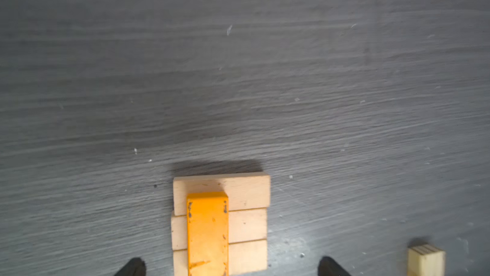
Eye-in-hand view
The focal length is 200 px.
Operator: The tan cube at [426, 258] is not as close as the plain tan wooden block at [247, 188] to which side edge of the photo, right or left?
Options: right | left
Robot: left
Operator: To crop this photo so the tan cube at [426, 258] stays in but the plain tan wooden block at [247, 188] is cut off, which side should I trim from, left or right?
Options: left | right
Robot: left
